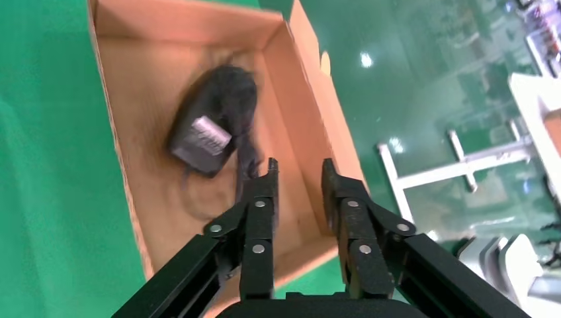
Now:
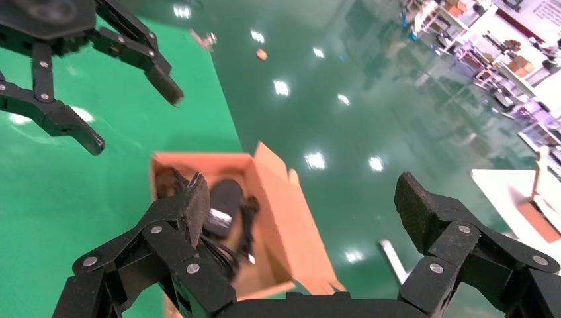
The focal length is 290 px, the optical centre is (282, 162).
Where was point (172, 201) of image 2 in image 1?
on the gripper
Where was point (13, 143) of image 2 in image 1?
out of view
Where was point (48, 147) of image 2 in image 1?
out of view
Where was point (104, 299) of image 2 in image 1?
on the gripper
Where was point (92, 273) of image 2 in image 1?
on the gripper
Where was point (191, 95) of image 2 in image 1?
out of view
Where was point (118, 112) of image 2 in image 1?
out of view
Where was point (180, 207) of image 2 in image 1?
on the gripper
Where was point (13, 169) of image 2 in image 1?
out of view
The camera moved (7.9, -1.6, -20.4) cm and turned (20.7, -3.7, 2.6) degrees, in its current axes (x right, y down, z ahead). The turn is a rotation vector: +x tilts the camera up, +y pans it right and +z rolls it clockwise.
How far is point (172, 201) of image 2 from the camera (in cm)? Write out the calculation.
Match in image 1: it moves with the camera, so can't triangulate
Estimated depth: about 11.8 cm
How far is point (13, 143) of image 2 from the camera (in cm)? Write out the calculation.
Match in image 1: out of view, so can't triangulate
Estimated depth: about 41.6 cm
